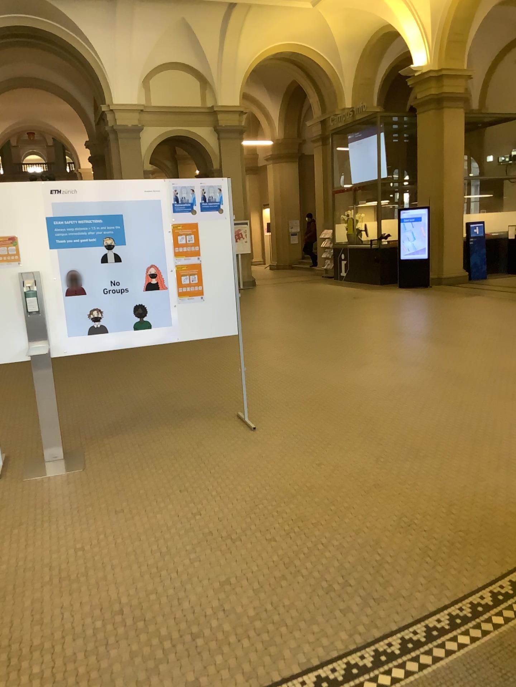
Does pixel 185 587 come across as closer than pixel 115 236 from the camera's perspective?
Yes

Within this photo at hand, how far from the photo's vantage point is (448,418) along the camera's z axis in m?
4.37

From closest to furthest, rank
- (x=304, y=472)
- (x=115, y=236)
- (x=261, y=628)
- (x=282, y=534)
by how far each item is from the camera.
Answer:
(x=261, y=628) < (x=282, y=534) < (x=304, y=472) < (x=115, y=236)

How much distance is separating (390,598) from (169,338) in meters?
2.49

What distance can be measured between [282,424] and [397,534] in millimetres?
1720

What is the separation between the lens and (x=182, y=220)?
4207 mm

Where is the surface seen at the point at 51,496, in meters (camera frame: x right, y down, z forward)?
(-1.24, 0.97, 3.46)

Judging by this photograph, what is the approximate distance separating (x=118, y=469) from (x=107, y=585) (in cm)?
130

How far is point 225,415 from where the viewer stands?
468cm

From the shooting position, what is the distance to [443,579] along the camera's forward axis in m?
2.44

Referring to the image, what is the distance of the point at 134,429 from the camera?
4527 millimetres

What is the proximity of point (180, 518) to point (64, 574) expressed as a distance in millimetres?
670

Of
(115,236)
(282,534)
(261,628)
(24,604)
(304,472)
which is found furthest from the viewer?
(115,236)

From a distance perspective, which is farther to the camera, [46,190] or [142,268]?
[142,268]

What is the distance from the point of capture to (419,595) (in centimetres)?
234

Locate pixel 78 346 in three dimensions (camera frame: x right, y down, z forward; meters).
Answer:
(-1.25, 0.07, 4.00)

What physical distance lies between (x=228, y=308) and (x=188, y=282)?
1.24ft

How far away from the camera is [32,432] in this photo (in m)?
4.28

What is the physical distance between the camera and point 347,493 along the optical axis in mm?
3283

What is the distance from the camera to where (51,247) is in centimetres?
389

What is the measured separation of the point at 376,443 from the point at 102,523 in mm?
1917

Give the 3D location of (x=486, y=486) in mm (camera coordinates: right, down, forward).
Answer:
(1309, 855, 3258)

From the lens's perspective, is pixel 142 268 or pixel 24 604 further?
pixel 142 268
